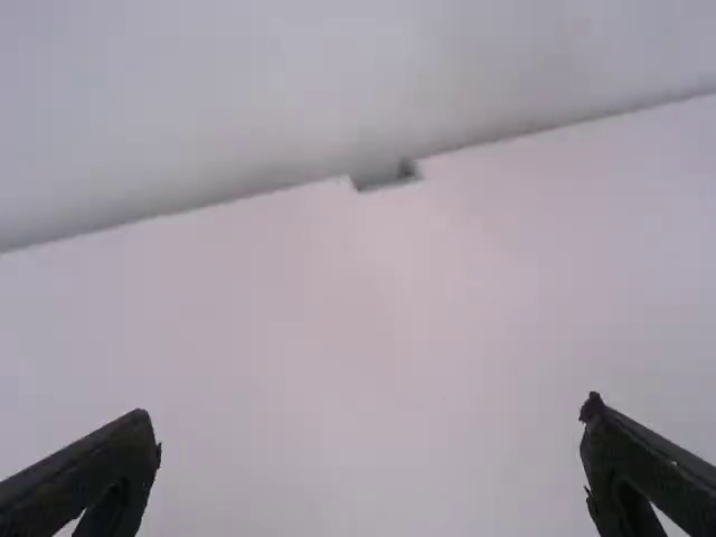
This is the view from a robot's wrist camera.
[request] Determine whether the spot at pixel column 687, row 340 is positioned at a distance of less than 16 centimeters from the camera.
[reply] Nope.
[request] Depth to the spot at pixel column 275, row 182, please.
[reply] ~42.0 centimeters.
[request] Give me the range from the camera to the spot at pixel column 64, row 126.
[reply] ~32.1 centimeters.
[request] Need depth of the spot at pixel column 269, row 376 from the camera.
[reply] ~27.8 centimeters.
